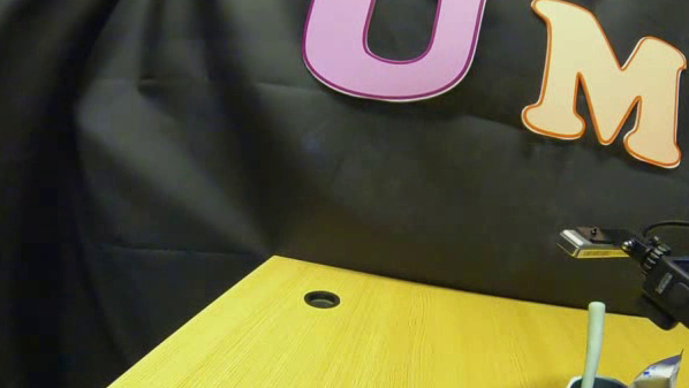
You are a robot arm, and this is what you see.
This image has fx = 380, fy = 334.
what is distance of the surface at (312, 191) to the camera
58.9 centimeters
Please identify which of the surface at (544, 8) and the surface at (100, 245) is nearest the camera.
The surface at (544, 8)
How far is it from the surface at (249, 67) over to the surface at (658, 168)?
73.6 centimeters
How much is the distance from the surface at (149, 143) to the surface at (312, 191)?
29.5 centimeters
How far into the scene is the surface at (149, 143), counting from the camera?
55.2 centimeters
